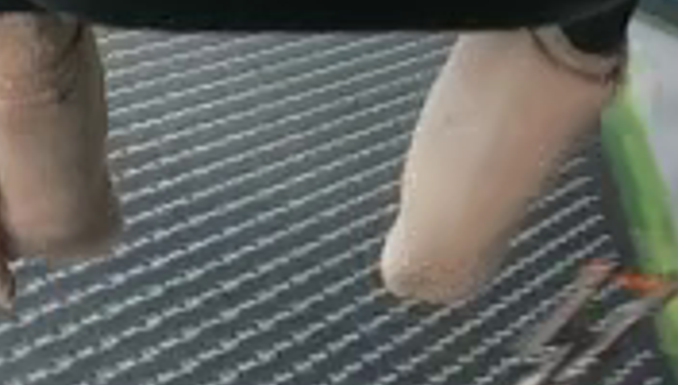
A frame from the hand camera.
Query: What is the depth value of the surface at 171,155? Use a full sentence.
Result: Looking through the camera, the surface at 171,155 is about 65.0 cm away.
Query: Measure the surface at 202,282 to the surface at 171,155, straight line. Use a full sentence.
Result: Measured point to point, the surface at 202,282 and the surface at 171,155 are 9.2 cm apart.
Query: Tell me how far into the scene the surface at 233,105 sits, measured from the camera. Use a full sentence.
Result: The z-distance from the camera to the surface at 233,105 is 71.3 cm.
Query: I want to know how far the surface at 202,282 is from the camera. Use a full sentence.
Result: Along the camera's viewing axis, the surface at 202,282 is 59.1 cm out.
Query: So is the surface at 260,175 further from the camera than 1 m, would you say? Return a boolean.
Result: False
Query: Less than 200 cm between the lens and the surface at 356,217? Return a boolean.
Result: True
